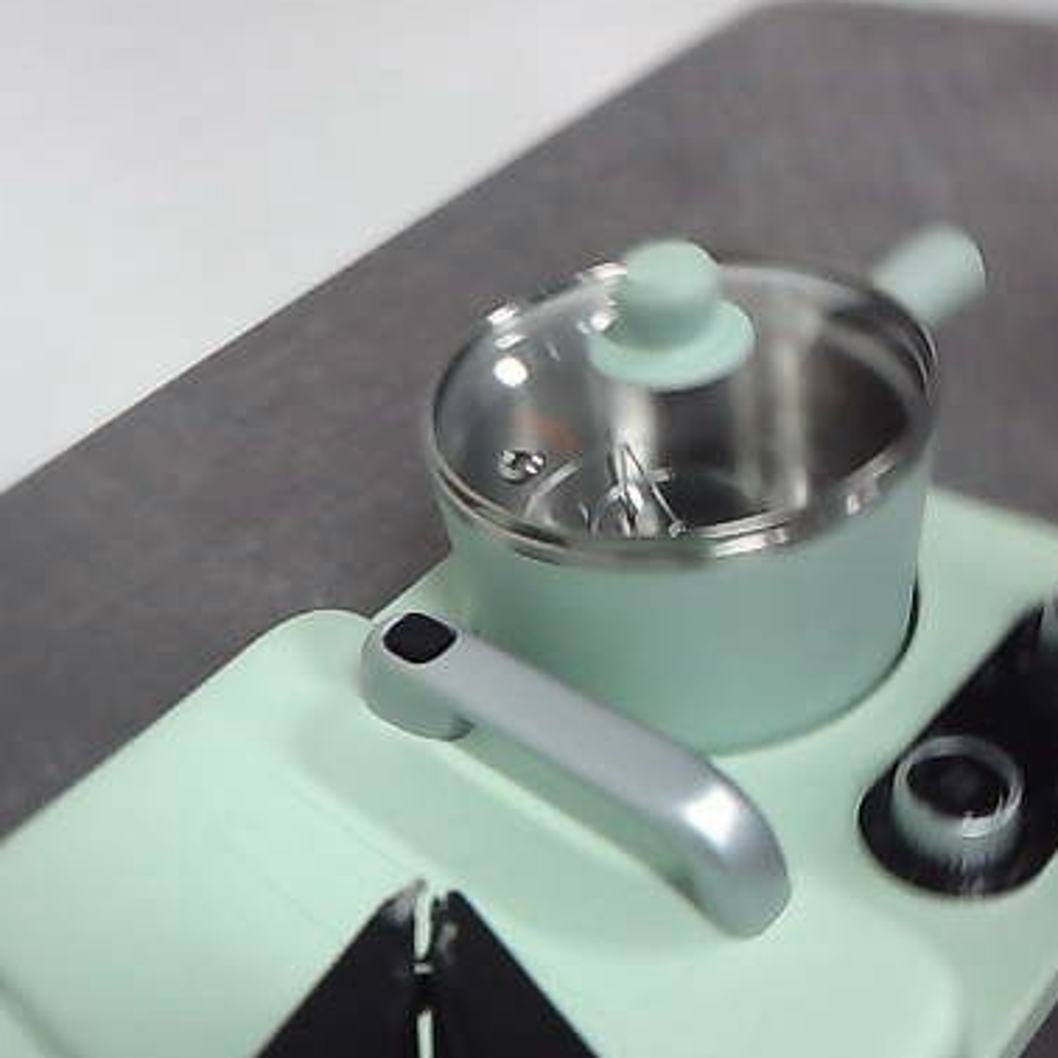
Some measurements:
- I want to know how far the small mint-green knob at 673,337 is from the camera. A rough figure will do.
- 37 cm
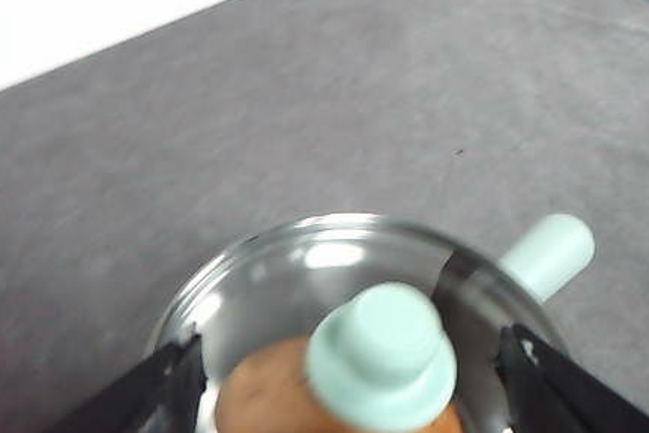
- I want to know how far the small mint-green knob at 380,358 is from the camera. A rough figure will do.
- 21 cm
